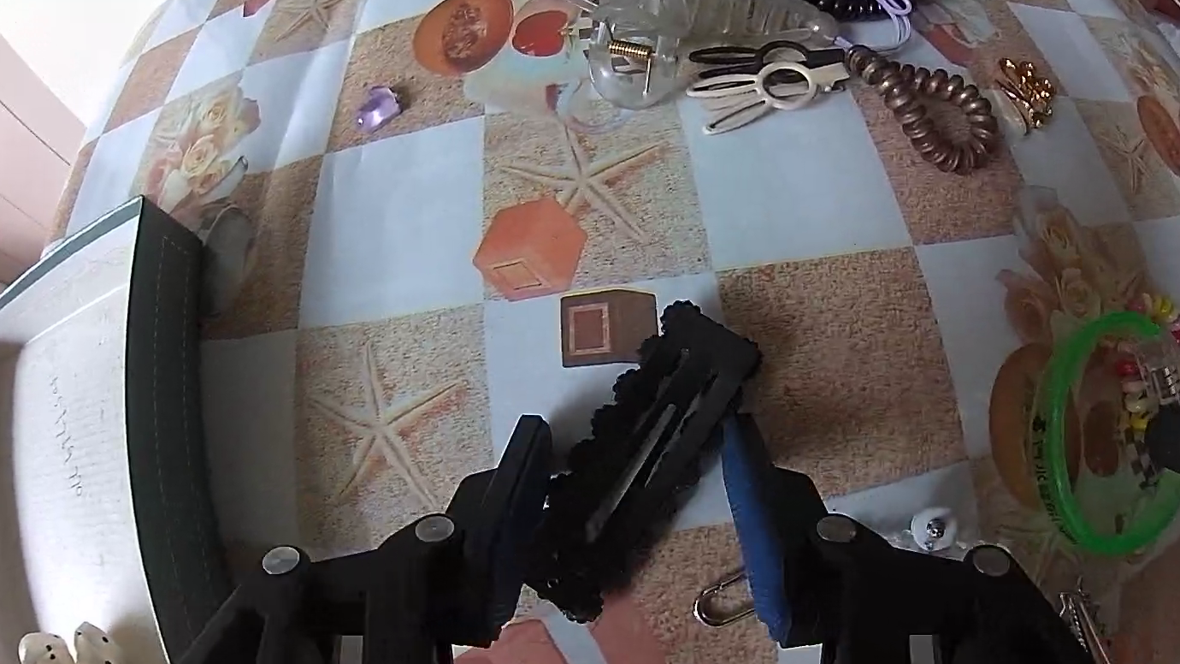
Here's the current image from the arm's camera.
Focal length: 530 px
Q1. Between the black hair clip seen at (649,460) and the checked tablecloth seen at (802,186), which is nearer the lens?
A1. the black hair clip

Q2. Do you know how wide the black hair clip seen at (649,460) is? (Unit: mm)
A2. 27 millimeters

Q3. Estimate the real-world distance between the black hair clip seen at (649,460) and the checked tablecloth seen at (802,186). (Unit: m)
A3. 0.090 meters

